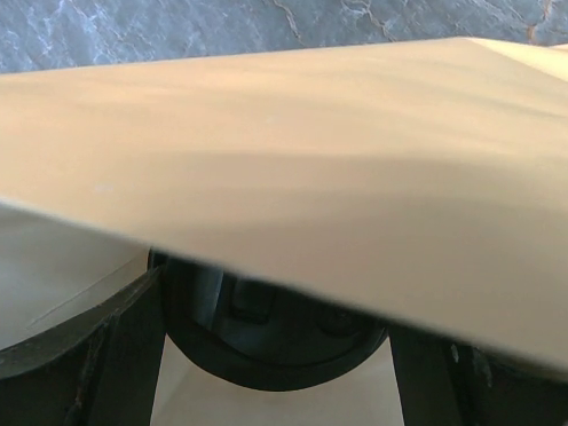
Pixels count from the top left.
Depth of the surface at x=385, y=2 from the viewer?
about 274 mm
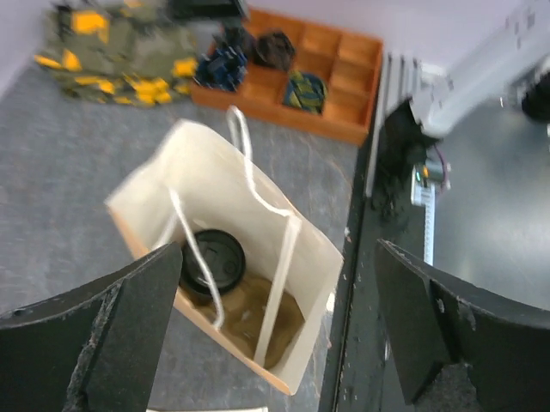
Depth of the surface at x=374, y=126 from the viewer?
about 693 mm
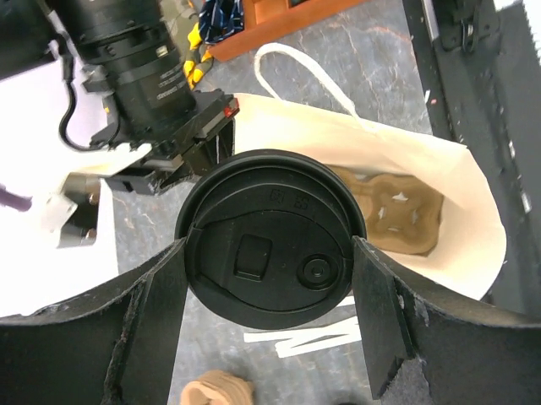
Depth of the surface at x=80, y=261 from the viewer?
about 713 mm
